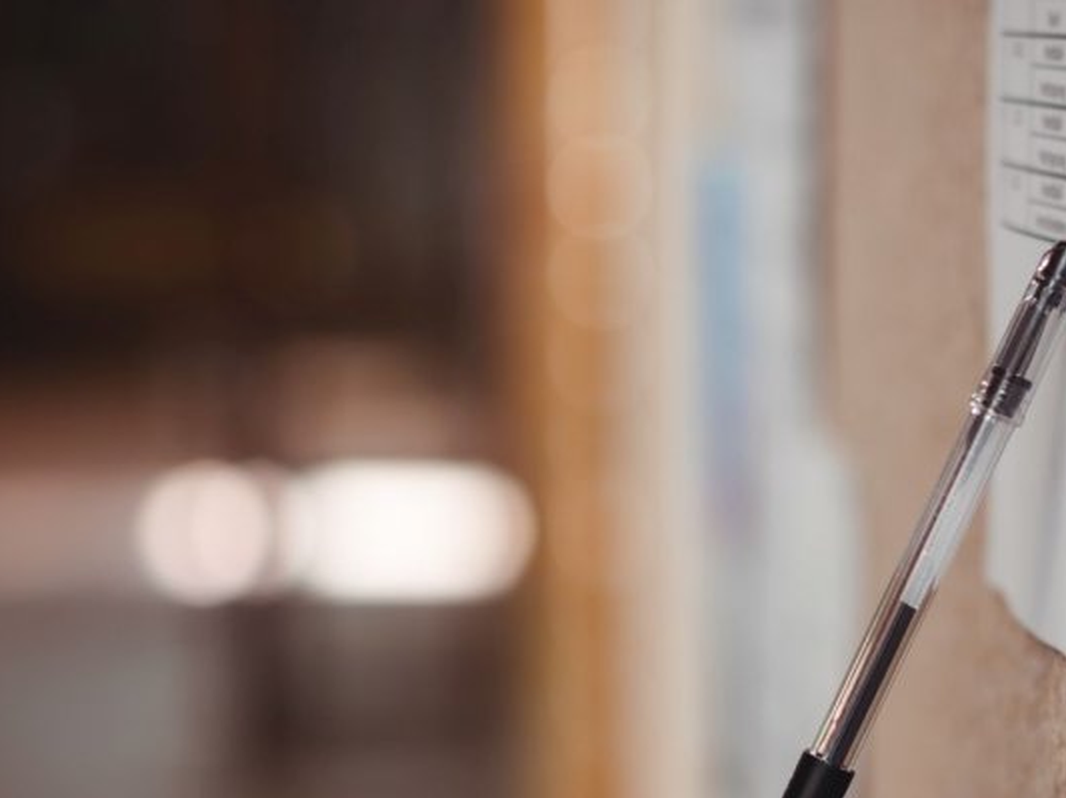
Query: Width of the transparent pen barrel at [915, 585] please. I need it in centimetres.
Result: 0.8 cm.
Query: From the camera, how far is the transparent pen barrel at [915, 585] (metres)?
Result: 0.675 m.
